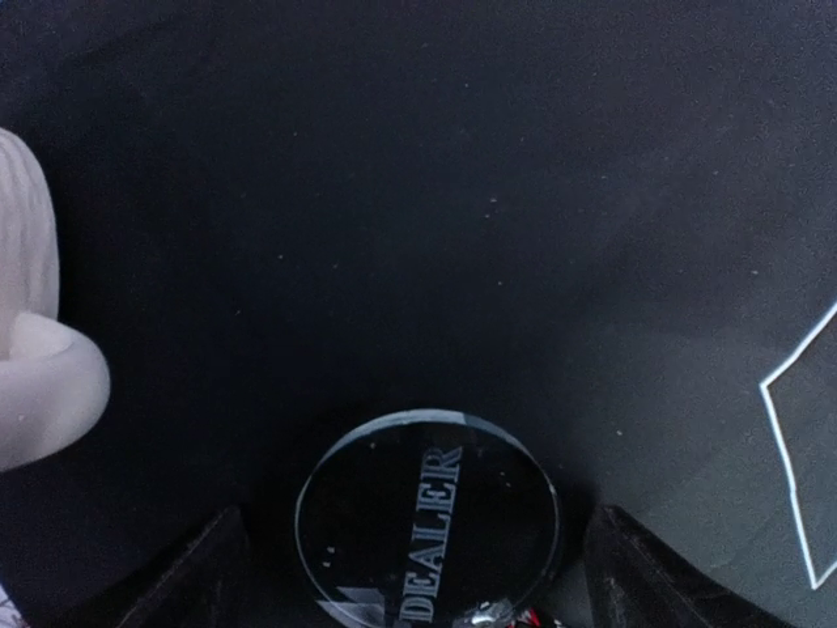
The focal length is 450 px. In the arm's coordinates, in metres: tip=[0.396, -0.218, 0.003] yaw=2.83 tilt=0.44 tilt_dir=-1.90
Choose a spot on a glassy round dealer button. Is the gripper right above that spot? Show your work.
Glassy round dealer button: at (428, 526)
Spot straight below the gripper: (416, 534)
Offset right in the picture ≈ 0.003 m
Offset up in the picture ≈ 0.005 m
Picture right, in the arm's axes = (cos(yaw), sin(yaw)) = (cos(2.83), sin(2.83)) = (-0.952, 0.307)
Picture up, in the arm's axes = (-sin(yaw), cos(yaw)) = (-0.307, -0.952)
Move = offset right × picture right + offset up × picture up = 0.003 × (-0.952, 0.307) + 0.005 × (-0.307, -0.952) = (-0.004, -0.004) m
Goal = tip + move = (0.396, -0.218) + (-0.004, -0.004) = (0.392, -0.222) m
Distance to move = √((-0.004)² + (-0.004)²) = 0.006 m
Lined up (within 0.02 m)? 0.006 < 0.02, so yes
